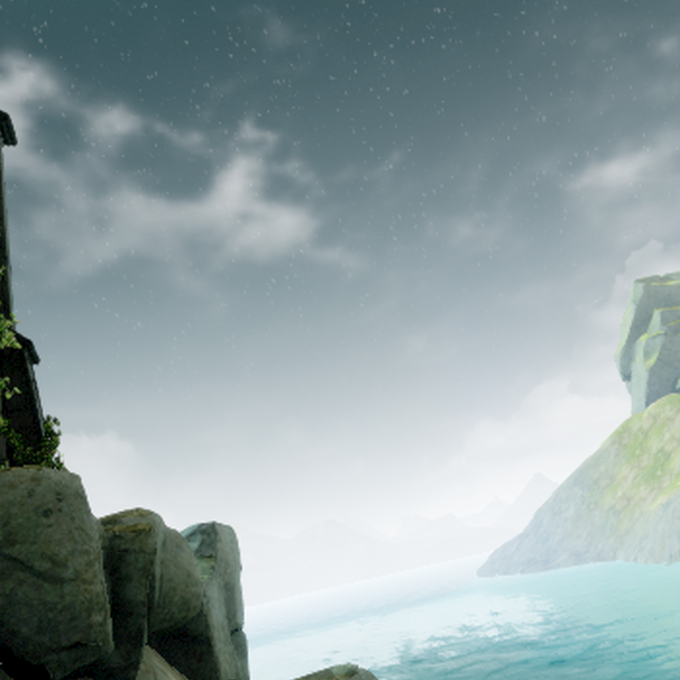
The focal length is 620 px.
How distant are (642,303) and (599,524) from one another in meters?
25.5

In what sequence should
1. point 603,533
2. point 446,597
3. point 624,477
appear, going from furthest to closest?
point 446,597
point 624,477
point 603,533

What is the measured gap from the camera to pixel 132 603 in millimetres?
9169

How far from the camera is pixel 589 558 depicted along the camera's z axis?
4671 centimetres

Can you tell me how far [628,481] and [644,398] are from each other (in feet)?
35.4

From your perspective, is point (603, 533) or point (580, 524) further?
point (580, 524)

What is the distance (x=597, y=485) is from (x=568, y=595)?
13.4m

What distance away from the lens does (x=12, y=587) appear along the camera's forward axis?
727cm

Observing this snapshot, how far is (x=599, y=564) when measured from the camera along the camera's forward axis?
148 feet

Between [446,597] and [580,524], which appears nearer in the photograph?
[580,524]

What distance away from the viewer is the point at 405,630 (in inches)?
2162

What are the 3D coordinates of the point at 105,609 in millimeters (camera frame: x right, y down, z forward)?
(-3026, 3546, 7836)

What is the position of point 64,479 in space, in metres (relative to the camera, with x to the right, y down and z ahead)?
(-3.58, 1.89, 8.10)

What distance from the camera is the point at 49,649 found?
725 centimetres

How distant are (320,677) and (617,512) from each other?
43208mm

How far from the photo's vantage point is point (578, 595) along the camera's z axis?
4374 centimetres

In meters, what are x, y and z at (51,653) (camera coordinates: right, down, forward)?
(-3.47, 3.83, 7.25)

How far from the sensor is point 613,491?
51.8 metres

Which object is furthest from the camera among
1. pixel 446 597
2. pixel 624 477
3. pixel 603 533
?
pixel 446 597

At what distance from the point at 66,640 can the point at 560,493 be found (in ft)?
192

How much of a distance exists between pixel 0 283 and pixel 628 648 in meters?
33.2

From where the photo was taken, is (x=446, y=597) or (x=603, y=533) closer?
(x=603, y=533)

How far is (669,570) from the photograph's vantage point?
32.0m
